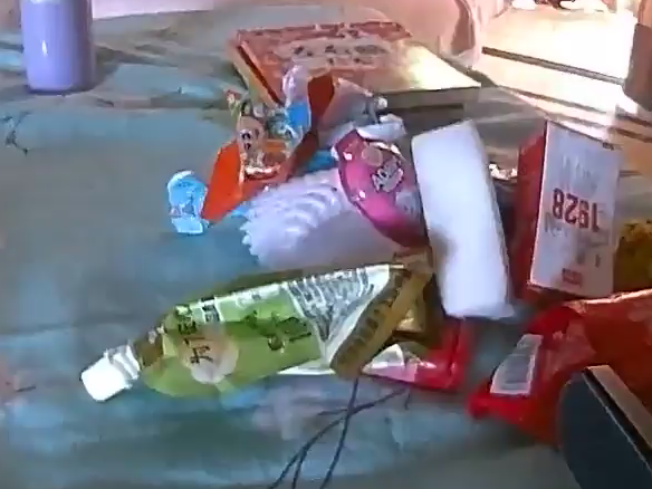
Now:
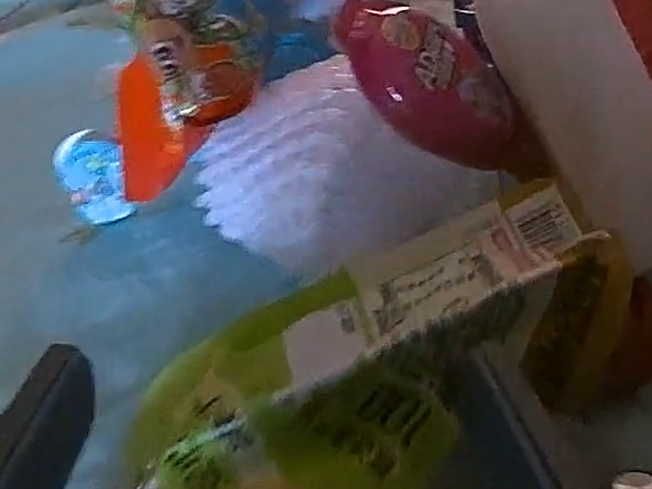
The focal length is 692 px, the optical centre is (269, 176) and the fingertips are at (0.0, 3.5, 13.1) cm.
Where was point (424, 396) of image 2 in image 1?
[311, 327]
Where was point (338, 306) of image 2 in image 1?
[289, 282]
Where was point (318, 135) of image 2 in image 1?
[313, 200]
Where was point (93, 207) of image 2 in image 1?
[180, 220]
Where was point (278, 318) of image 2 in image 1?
[255, 282]
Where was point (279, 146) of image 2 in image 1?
[290, 200]
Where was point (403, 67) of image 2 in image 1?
[366, 174]
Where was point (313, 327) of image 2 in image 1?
[272, 286]
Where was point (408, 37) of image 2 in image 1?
[375, 159]
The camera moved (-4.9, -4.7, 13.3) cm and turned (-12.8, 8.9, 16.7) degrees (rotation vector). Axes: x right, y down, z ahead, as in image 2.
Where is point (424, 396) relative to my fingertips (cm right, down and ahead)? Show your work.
Match in image 1: (311, 327)
Lens distortion: large, but it has little effect on this depth
With the camera's turn undone = (311, 327) rotated by (12.8, -8.9, -16.7) degrees = (223, 169)
Disparity in y = 169 − 396 = -227 px
Pixels from centre = 169 − 176 = -7 px
Depth = (focal length × move down − pixels from centre × move ahead) / disparity = (692 × (-4.7) − (-7) × 13.3) / (-227) = (-3252.4 − (-93.1)) / (-227) = -3159.3 / (-227) = 13.9 cm
Right of the camera ≈ 3.3 cm
Down from the camera ≈ 4.7 cm
From the fingertips = (right, down, depth) − fingertips = (3.3, 4.7, 13.9) − (0.0, 3.5, 13.1) = (3.3, 1.2, 0.8) cm
Between the fingers? maybe
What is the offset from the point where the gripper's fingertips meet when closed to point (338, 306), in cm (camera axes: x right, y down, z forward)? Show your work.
Match in image 1: (289, 282)
Lens distortion: small
With the camera's turn undone = (289, 282) rotated by (12.8, -8.9, -16.7) degrees = (190, 134)
Disparity in y = 134 − 306 = -172 px
Pixels from centre = 134 − 176 = -42 px
Depth = (focal length × move down − pixels from centre × move ahead) / disparity = (692 × (-4.7) − (-42) × 13.3) / (-172) = (-3252.4 − (-558.6)) / (-172) = -2693.8 / (-172) = 15.7 cm
Right of the camera = (x − centre x) × depth / focal length = (338 − 269) × 15.7 / 692 = 1.6 cm
Down from the camera = (y − centre y) × depth / focal length = (306 − 176) × 15.7 / 692 = 2.9 cm
From the fingertips = (right, down, depth) − fingertips = (1.6, 2.9, 15.7) − (0.0, 3.5, 13.1) = (1.6, -0.6, 2.6) cm
Between the fingers? no
